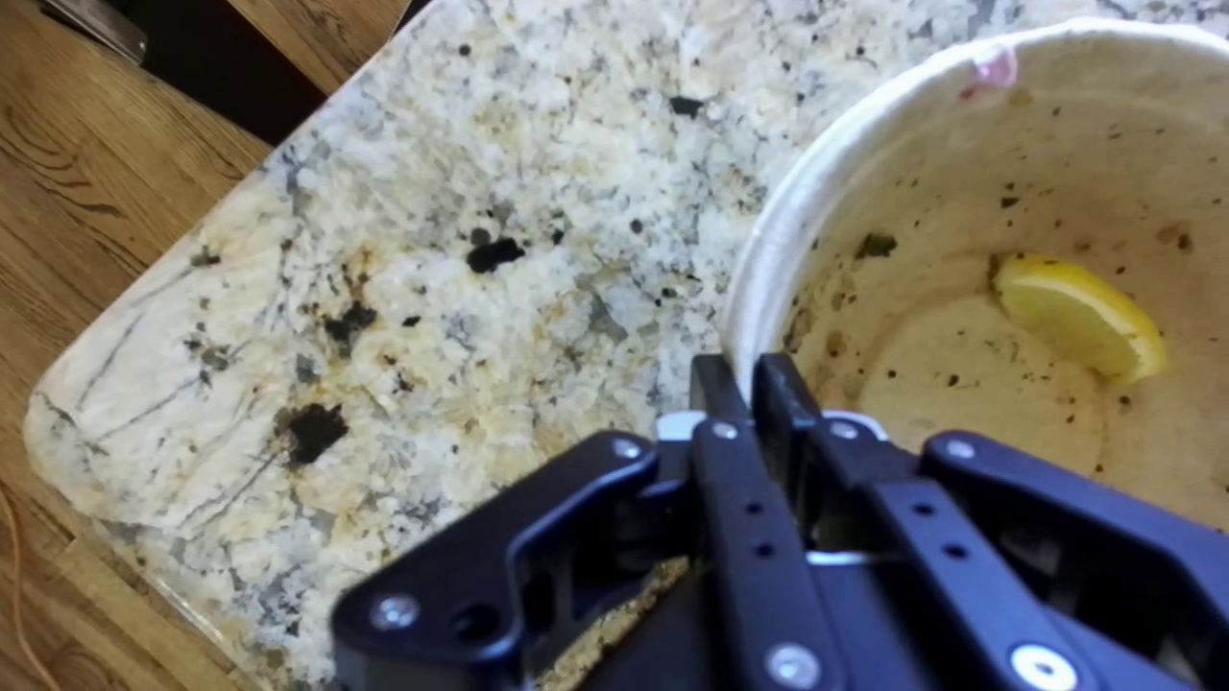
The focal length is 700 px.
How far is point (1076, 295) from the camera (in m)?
0.204
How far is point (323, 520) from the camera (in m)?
0.221
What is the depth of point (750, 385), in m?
0.157
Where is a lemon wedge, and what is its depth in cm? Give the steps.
Position in the image: (1079, 317)
Edges: (994, 261), (1163, 369)
Span in pixels = √((1163 − 994)² + (369 − 261)²) = 201 px
Real span ≈ 5.8 cm
Depth = focal length × real span ÷ span in pixels = 700 × 5.8 ÷ 201 = 20.2 cm
